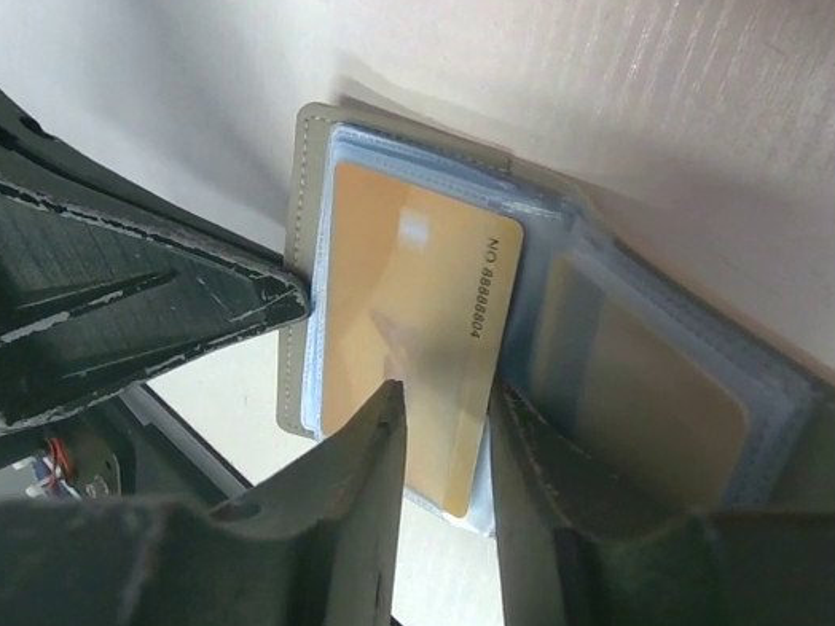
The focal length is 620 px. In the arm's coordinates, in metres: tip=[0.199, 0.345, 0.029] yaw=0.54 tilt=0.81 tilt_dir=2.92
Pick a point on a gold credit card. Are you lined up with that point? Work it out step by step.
Gold credit card: pixel (421, 271)
Where the gripper would land, going straight down: (450, 390)
Error right in the image ≈ -0.008 m
Error up in the image ≈ 0.028 m
Image right, in the arm's axes = (cos(yaw), sin(yaw)) = (cos(0.54), sin(0.54)) = (0.858, 0.514)
Image up, in the arm's axes = (-sin(yaw), cos(yaw)) = (-0.514, 0.858)
Move = error right × image right + error up × image up = -0.008 × (0.858, 0.514) + 0.028 × (-0.514, 0.858) = (-0.021, 0.020) m
New position = tip + move = (0.199, 0.345) + (-0.021, 0.020) = (0.178, 0.365) m
Distance to move = √((-0.021)² + 0.020²) = 0.029 m
Lined up (within 0.02 m)? 0.029 ≥ 0.02, so no
